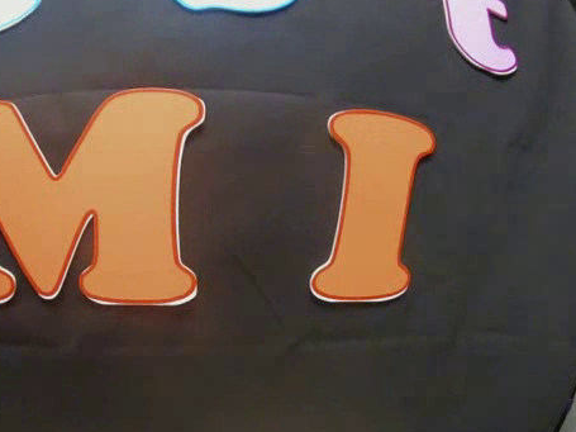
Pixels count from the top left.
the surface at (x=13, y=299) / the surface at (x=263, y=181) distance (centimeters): 36.9
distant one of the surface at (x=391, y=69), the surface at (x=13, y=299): surface at (x=391, y=69)
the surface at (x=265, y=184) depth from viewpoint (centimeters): 50.7
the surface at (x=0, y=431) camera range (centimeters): 45.1
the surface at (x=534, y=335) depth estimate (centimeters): 65.9
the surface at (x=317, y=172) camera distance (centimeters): 52.5
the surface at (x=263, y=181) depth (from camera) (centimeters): 50.6
